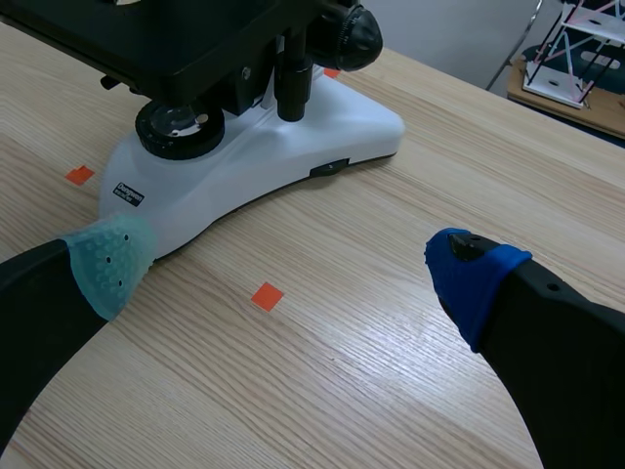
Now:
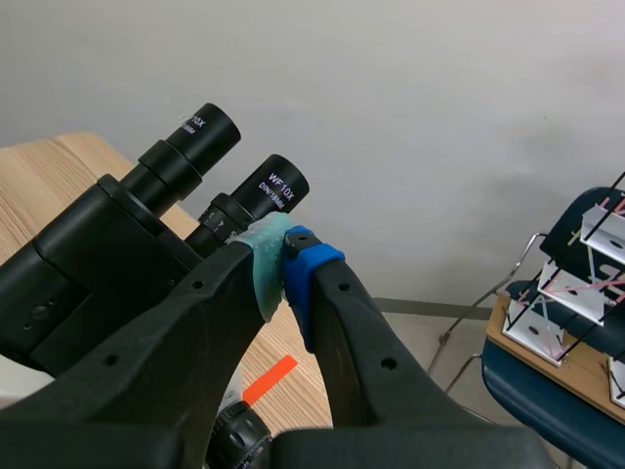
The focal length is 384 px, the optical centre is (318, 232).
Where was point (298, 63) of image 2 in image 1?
out of view
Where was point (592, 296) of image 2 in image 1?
[616, 24]
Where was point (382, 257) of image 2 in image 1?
hidden
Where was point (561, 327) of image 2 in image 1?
[579, 77]
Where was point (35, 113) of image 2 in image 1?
out of view
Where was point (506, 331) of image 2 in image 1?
[527, 86]
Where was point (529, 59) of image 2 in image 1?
out of view
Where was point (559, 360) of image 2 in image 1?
[581, 101]
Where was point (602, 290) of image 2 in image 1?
[623, 19]
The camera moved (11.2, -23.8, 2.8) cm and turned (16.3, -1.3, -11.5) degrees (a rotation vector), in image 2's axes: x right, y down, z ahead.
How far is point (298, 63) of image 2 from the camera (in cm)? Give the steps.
In image 1: out of view, so can't triangulate
Estimated depth ≈ 90.7 cm
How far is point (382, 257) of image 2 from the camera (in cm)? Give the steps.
In image 1: hidden, so can't triangulate
Estimated depth ≈ 137.4 cm
